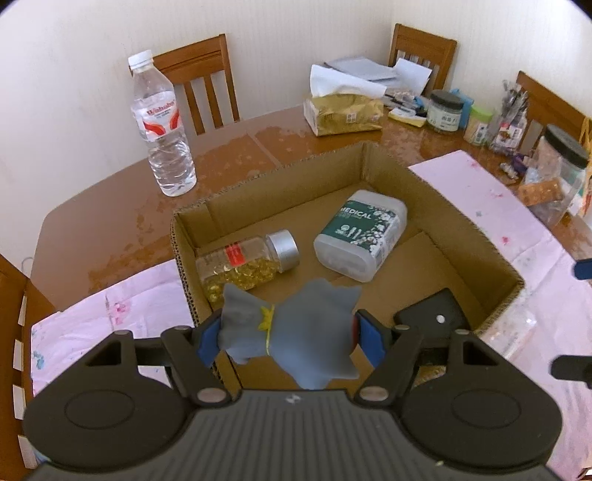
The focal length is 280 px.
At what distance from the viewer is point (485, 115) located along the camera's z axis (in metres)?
0.394

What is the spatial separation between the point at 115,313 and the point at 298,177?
26.7 cm

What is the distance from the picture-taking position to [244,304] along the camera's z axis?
0.132 metres

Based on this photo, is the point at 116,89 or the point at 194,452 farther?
the point at 116,89

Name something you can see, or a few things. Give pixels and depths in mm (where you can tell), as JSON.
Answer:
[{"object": "open cardboard box", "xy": [474, 232], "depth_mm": 219}, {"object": "tissue pack", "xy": [344, 113], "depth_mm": 435}, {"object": "large clear jar", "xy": [558, 174]}, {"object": "water bottle", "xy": [162, 126]}, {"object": "grey figurine", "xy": [292, 333], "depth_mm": 121}]

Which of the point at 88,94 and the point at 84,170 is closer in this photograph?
the point at 88,94

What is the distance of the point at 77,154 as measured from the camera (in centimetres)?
86.2

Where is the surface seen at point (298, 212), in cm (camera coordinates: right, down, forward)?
(0.7, -4.3, 33.4)

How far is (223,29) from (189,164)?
892 mm

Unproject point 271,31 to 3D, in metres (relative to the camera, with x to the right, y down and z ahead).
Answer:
(-0.093, -0.940, 0.921)

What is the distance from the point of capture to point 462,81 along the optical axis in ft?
3.019

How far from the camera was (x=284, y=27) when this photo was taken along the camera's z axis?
927mm

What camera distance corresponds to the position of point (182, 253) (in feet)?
0.764

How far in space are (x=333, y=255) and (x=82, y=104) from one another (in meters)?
1.151

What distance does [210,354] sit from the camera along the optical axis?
110 mm

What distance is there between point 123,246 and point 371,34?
151.8 centimetres

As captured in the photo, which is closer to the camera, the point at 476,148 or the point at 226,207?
the point at 226,207

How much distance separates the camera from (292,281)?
273 millimetres
